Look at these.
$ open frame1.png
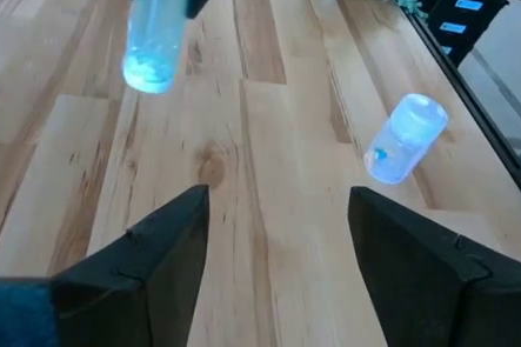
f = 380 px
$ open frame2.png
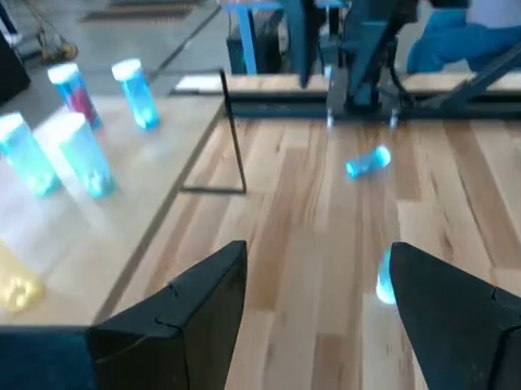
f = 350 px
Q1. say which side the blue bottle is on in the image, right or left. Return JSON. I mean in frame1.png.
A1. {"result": "right"}

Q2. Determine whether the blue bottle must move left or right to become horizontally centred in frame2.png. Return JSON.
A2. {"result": "right"}

